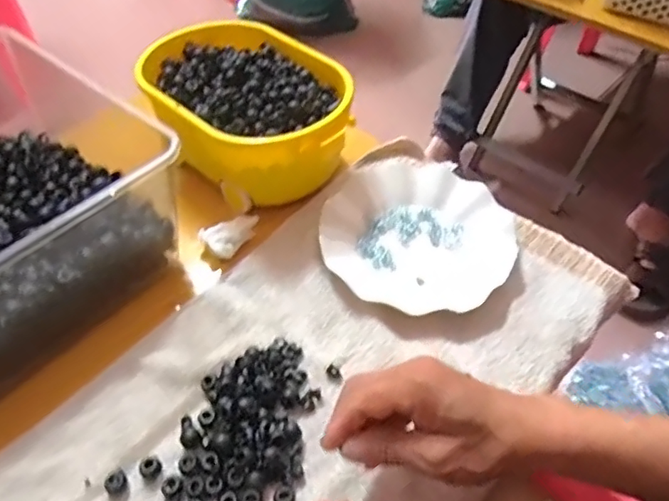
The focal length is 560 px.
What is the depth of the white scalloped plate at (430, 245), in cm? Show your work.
Edge pixels: (318, 235), (516, 236)
Real span: about 19.4 cm
Span in the image = sqrt((516 - 318)^2 + (236 - 235)^2) = 198 px
Distance = focal length * real span / span in the image = 560 * 19.4 / 198 = 54.9 cm
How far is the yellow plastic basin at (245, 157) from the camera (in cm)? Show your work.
Edge pixels: (134, 78), (353, 79)
Real span: about 23.4 cm
Span in the image = sqrt((353 - 134)^2 + (79 - 78)^2) = 219 px
Distance = focal length * real span / span in the image = 560 * 23.4 / 219 = 59.8 cm
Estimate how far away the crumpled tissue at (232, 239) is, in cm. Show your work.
Edge pixels: (198, 239), (259, 218)
Real span: about 6.2 cm
Span in the image = sqrt((259 - 198)^2 + (239 - 218)^2) = 65 px
Distance = focal length * real span / span in the image = 560 * 6.2 / 65 = 53.4 cm
